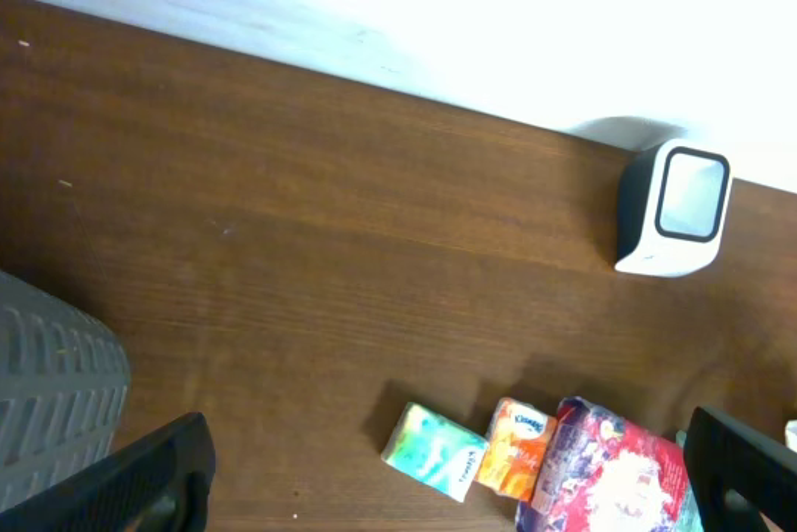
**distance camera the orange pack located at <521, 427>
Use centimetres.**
42.2 centimetres.

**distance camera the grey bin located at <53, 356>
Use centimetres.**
22.3 centimetres.

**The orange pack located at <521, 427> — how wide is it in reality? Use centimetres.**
roughly 5.0 centimetres

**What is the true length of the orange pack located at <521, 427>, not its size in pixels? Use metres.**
My estimate is 0.078 metres.

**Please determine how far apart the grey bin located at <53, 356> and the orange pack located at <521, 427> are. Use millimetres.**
Roughly 333 millimetres.

